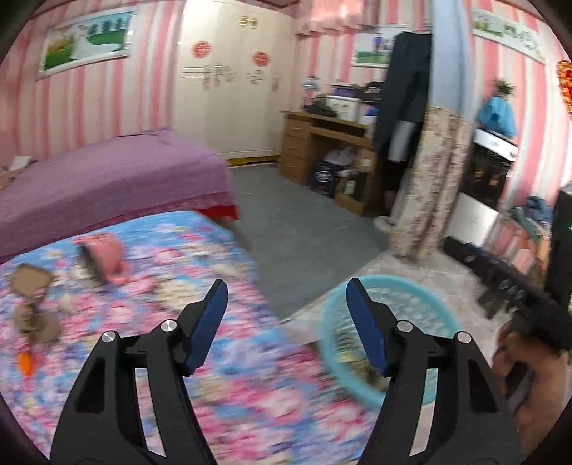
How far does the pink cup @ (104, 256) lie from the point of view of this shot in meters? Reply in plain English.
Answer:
The z-distance from the camera to the pink cup @ (104, 256) is 0.25 m.
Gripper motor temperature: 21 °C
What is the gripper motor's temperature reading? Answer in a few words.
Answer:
21 °C
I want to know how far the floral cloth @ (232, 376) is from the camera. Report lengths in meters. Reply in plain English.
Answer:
The floral cloth @ (232, 376) sits 0.20 m from the camera.
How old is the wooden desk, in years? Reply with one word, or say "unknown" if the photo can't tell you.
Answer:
Unknown
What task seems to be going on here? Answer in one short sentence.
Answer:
The gripper seems to be about to move tableware on the flowery surface, perhaps putting the cup in the bowl.
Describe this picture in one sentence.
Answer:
A black two-fingered gripper is held over a flowery surface with a pink cup and a turquoise bowl on it, in a bedroom with a bed, a wardrobe and a desk.
